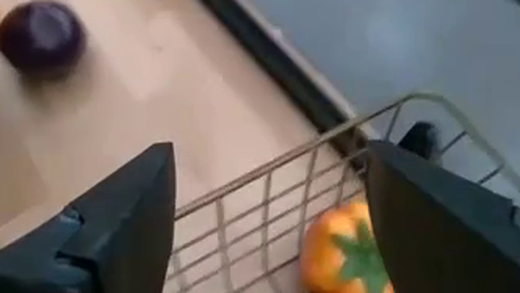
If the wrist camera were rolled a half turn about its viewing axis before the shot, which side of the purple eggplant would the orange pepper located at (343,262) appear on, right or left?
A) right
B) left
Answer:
B)
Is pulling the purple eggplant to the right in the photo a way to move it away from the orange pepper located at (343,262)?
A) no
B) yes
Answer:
A)
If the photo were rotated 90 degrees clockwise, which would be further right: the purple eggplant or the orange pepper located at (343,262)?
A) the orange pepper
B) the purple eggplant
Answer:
B)
